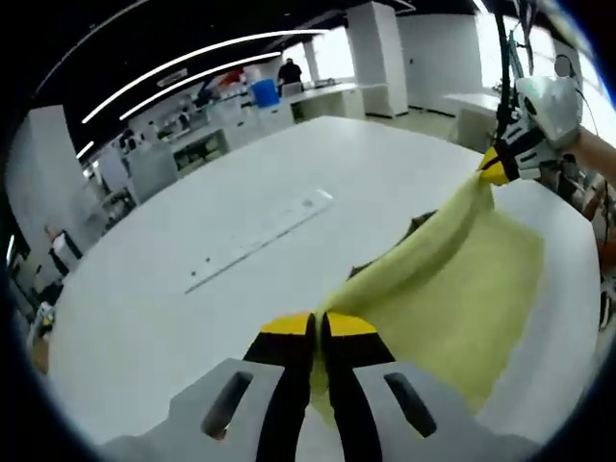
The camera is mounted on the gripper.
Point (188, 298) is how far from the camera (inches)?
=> 9.6 in
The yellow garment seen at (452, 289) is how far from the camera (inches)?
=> 6.5 in
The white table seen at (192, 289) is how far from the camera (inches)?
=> 10.2 in
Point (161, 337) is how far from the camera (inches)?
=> 7.7 in
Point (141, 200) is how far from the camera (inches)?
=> 46.9 in
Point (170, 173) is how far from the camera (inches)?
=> 48.4 in
